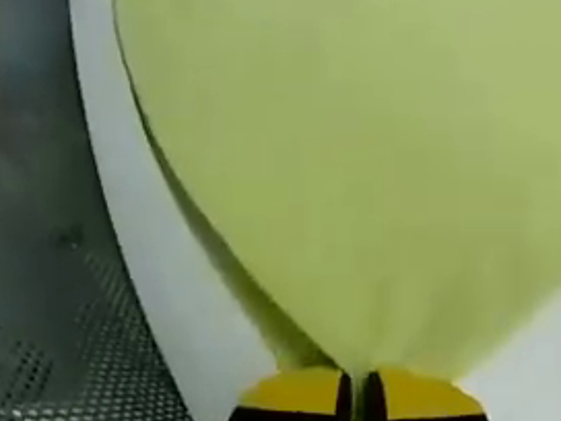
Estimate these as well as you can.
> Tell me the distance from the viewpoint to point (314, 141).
~16 centimeters.
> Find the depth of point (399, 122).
~16 centimeters.
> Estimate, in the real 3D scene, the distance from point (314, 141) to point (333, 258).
~5 centimeters.
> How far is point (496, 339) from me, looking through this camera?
~12 centimeters.
